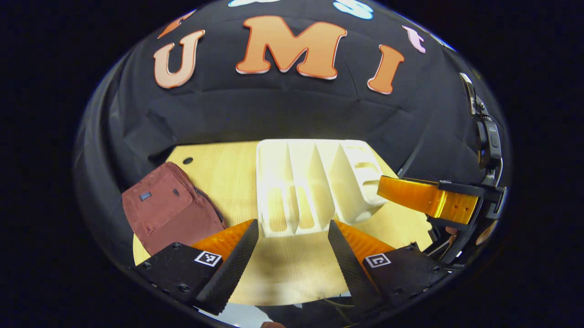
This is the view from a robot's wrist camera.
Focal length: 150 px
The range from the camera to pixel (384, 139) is 77.3 cm.
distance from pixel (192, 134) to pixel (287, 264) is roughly 74.9 cm
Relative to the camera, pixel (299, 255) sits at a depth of 33.6 cm.
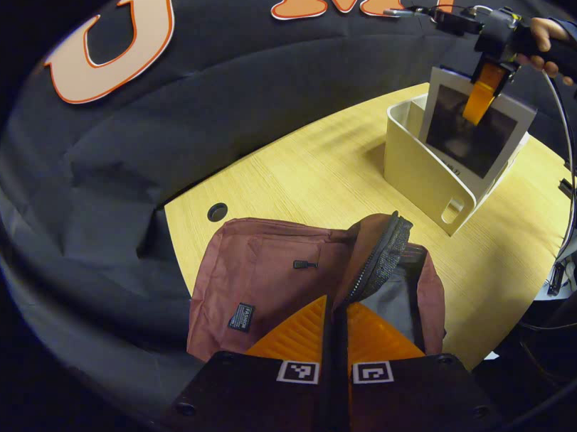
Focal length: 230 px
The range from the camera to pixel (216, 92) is 40.1 cm.
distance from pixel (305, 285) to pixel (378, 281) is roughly 20.4 cm
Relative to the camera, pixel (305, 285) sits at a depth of 32.8 cm.
